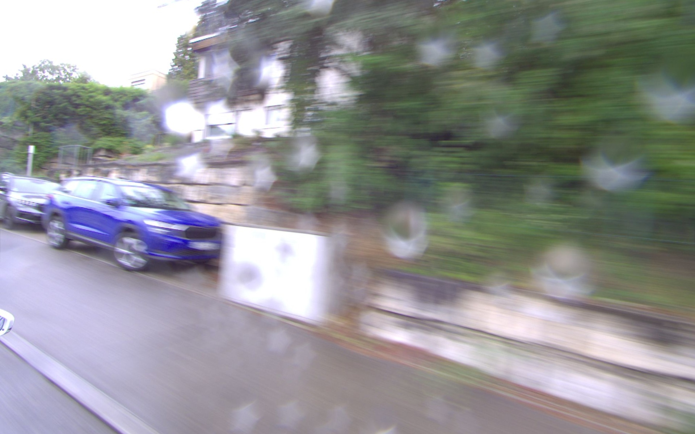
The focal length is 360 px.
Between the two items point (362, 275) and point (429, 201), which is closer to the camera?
point (362, 275)

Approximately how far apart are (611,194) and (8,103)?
72.1ft

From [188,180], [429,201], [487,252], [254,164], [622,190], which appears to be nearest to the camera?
[487,252]

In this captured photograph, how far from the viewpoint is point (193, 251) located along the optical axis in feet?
21.9

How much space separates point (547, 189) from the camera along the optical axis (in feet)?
16.4

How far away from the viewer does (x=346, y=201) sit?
19.8 feet

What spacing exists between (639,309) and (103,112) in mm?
20395

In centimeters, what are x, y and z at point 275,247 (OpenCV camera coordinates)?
(-103, 28, 500)

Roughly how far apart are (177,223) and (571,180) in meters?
6.47

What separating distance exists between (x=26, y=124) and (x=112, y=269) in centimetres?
1378

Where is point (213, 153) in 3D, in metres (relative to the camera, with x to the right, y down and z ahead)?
(-4.43, -2.29, 11.61)

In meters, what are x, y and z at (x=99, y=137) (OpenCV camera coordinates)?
(-11.83, -4.08, 16.96)

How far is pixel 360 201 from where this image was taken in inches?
219

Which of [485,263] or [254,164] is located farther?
[254,164]

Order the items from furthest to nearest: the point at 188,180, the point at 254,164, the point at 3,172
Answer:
the point at 3,172 → the point at 188,180 → the point at 254,164

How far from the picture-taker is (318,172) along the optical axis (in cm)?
654

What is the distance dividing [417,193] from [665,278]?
3272 mm

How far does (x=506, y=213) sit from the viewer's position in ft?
16.9

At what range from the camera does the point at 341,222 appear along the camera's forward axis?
6367 mm

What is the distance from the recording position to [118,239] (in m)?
6.72

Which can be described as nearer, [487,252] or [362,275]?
[487,252]

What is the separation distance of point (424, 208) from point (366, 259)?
139 cm

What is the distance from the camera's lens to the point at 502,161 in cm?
572
